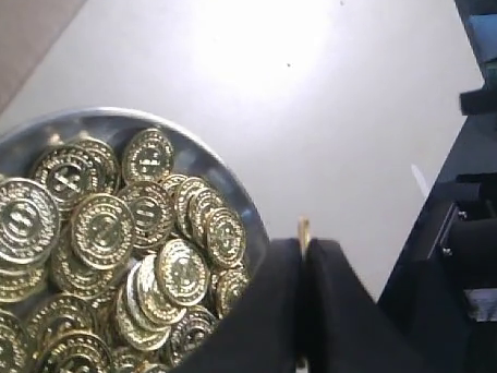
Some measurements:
(1) Is the breadth of the gold coin @ (102, 225) smaller than 14 mm?
1: Yes
2: No
Solution: 2
(2) So how far away from us is the gold coin @ (102, 225) in this picture?
1: 250 mm
2: 71 mm
3: 469 mm
4: 133 mm
Solution: 1
